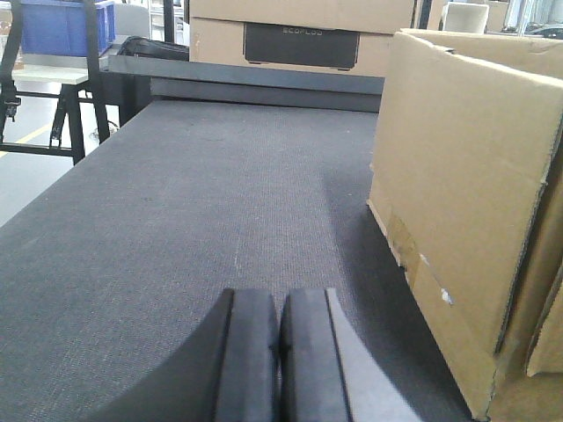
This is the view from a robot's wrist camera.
Locate a dark panel and estimate the distance from the camera (millimetres).
(302, 43), 992 millimetres
Find the distance between the conveyor seen at (193, 219) and the camera. Roughly is fine.
483 millimetres
